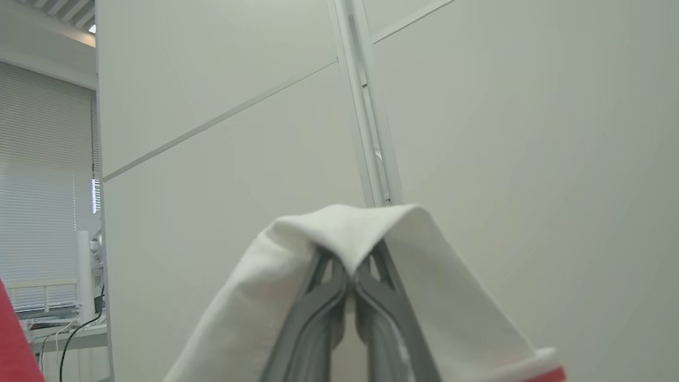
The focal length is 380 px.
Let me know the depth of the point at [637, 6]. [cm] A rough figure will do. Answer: Maybe 42 cm.
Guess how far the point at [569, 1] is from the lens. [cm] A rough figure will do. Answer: The point at [569, 1] sits about 46 cm away.
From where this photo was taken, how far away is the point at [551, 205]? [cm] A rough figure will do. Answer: Its depth is about 45 cm.
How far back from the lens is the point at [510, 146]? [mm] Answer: It's 483 mm away.
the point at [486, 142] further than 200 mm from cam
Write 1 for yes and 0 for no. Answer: 1
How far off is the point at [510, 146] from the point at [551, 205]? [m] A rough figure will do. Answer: Close to 0.09 m.
